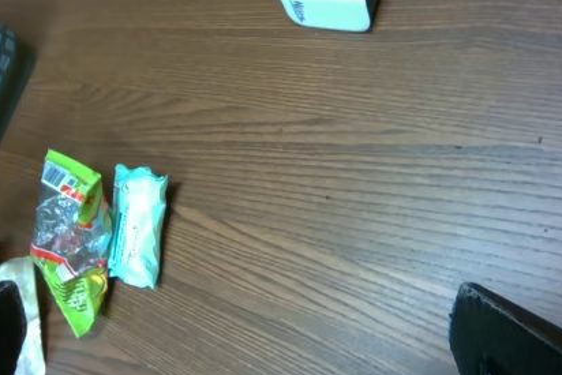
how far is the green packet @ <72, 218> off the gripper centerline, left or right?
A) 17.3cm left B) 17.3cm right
A

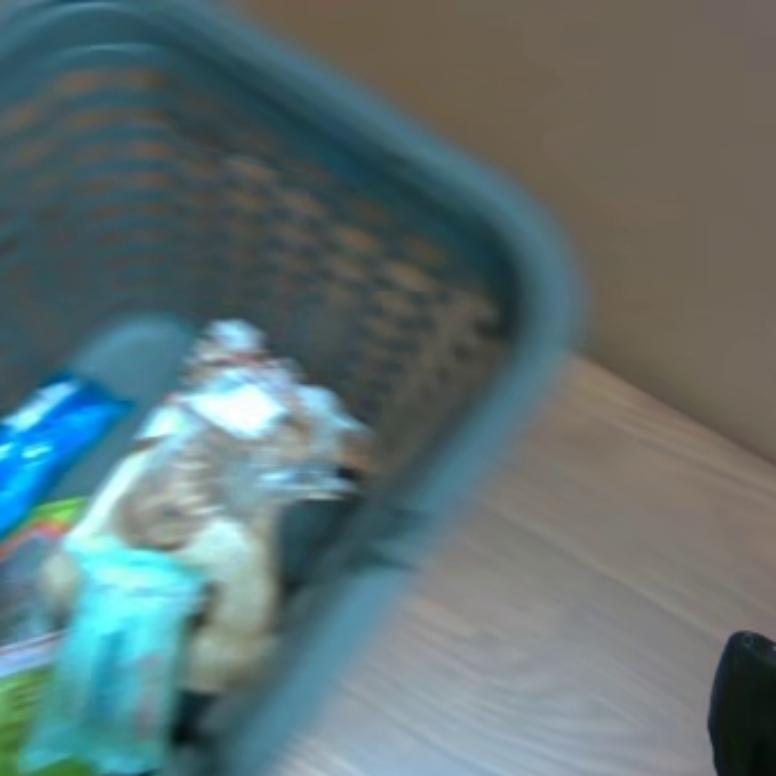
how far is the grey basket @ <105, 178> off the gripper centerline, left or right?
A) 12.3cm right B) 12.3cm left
B

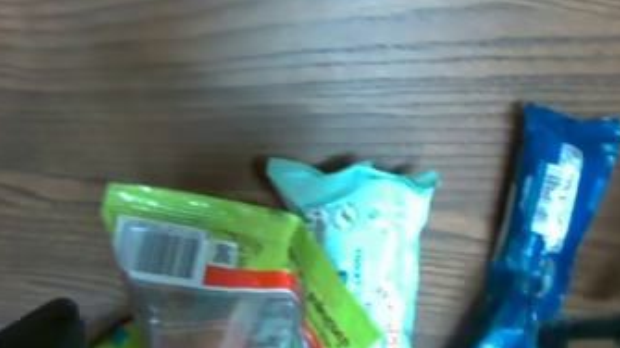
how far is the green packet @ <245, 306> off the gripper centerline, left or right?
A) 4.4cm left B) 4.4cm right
A

